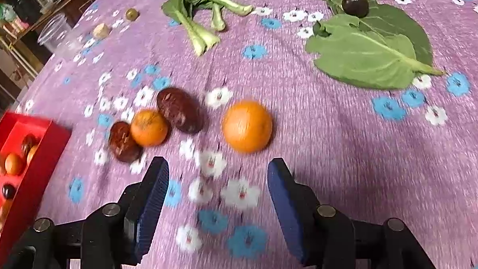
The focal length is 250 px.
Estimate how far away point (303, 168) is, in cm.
15.2
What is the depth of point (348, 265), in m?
0.048
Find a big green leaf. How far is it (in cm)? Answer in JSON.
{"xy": [371, 51], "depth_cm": 17.1}
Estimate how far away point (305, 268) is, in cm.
11.0
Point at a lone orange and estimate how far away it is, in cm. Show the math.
Pixel: (247, 126)
Opposite edges: (247, 99), (247, 153)
Size in pixels = 153 - 99 = 54 px
True size: about 3.6 cm
Depth = focal length * true size / size in pixels = 250 * 3.6 / 54 = 16.7 cm
